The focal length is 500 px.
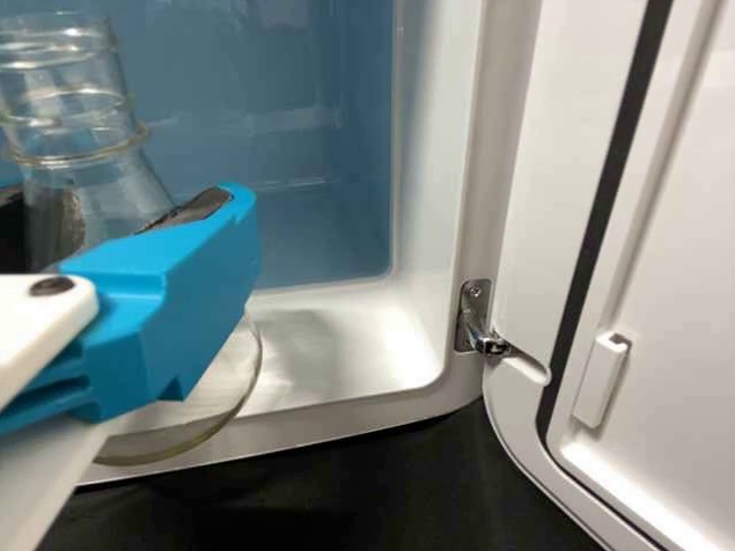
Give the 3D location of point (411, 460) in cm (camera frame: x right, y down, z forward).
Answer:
(1.8, 7.8, 21.2)

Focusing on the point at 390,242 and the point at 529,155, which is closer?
the point at 529,155

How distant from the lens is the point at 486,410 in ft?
0.688

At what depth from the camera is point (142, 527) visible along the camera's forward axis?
19.3 centimetres

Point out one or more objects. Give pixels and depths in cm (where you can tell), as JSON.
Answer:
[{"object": "door hinge latch", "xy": [490, 338], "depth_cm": 18.5}, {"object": "flask", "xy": [79, 137]}]

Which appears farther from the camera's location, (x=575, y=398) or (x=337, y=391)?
(x=337, y=391)

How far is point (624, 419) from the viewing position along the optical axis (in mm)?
158

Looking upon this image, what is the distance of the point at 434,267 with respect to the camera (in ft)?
0.670

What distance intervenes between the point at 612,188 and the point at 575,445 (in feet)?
0.303

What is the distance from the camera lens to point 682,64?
109 millimetres

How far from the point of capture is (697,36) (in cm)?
10.7

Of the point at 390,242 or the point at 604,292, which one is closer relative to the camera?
the point at 604,292

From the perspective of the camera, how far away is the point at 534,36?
0.449 feet

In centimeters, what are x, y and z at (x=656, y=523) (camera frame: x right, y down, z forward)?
(8.8, 7.6, 15.5)

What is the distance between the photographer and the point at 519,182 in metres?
0.156

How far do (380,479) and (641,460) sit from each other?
96 millimetres

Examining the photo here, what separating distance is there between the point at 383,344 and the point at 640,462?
11.1cm

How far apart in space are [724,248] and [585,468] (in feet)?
0.293
